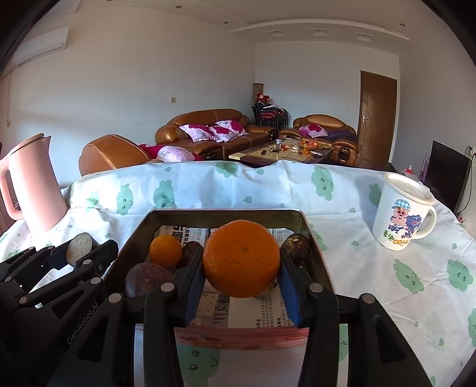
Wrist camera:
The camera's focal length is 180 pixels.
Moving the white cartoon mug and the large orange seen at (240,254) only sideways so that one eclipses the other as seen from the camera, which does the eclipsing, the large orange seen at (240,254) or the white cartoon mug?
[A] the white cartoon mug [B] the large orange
B
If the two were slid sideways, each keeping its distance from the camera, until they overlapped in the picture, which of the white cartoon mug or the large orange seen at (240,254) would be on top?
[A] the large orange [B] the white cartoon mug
A
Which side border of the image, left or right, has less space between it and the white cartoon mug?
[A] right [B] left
A
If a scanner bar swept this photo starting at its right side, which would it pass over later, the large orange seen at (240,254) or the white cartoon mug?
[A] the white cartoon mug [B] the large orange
B
